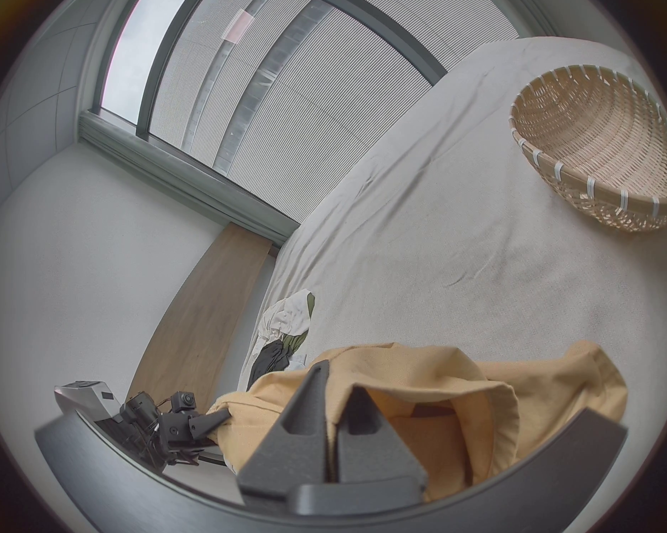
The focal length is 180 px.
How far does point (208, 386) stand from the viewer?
2.239 feet

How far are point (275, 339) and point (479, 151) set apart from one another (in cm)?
73.6

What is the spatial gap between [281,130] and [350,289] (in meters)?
1.13

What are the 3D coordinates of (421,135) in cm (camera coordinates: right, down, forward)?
(28.7, -42.2, 48.5)

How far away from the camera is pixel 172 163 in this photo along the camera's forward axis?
0.93 m

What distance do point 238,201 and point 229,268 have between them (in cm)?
48.2

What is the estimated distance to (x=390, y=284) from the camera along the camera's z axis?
32.7cm

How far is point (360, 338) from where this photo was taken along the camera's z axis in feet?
1.06

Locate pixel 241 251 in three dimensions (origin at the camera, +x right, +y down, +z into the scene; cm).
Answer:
(-66.3, -10.7, 124.6)

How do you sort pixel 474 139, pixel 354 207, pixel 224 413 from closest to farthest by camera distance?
pixel 224 413
pixel 474 139
pixel 354 207

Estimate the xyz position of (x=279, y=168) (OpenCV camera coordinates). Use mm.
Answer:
(-371, -679, 1157)

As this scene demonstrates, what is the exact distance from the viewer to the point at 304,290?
616mm

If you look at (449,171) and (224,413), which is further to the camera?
(449,171)

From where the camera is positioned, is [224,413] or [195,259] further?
[195,259]

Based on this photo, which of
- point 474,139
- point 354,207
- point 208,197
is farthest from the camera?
point 208,197

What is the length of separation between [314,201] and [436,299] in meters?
1.22

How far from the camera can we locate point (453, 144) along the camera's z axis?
338mm

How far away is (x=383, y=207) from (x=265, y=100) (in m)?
1.09

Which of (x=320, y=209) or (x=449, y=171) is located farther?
(x=320, y=209)

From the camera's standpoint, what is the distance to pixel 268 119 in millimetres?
932

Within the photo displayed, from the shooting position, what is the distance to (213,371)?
2.428ft

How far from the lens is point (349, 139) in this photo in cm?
100.6

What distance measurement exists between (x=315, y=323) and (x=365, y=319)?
7.38 inches
